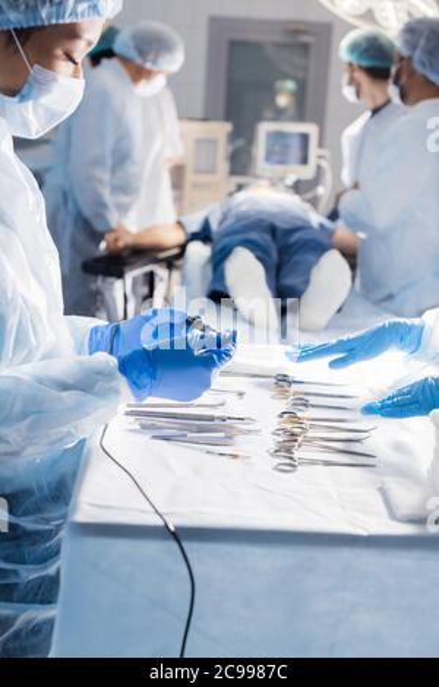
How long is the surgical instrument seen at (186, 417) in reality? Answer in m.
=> Approximately 0.22 meters.
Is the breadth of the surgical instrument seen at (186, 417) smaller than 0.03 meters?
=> yes
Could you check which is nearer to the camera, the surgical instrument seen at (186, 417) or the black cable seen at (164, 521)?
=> Looks like the black cable.
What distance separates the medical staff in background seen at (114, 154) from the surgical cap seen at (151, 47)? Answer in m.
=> The distance is about 0.34 meters.
